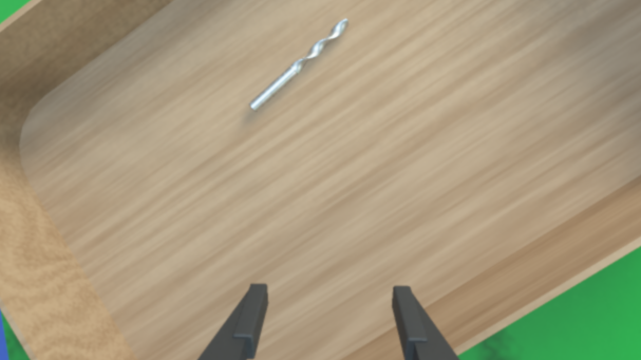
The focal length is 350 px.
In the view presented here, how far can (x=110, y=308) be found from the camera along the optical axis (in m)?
0.185

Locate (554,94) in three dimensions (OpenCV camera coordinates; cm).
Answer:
(11.0, -4.0, 16.6)

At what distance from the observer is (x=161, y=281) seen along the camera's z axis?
0.599ft

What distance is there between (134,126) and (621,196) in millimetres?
234

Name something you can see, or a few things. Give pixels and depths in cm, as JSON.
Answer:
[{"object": "tray", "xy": [314, 184], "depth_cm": 17.6}]

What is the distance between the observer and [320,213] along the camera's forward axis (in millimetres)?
176

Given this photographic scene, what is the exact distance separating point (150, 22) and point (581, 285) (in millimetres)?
251

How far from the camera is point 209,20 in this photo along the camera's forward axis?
0.595 feet

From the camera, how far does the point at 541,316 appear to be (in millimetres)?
169

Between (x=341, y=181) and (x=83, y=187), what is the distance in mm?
136

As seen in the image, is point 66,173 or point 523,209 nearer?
point 523,209

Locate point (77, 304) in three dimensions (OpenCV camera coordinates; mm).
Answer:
(-119, 61, 171)

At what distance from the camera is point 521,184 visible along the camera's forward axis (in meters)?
0.167

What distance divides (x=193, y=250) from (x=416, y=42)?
15.2 cm

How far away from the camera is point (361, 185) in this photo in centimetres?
17.4

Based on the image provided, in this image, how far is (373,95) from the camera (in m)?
0.174

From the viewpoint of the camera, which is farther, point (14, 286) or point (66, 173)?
point (66, 173)
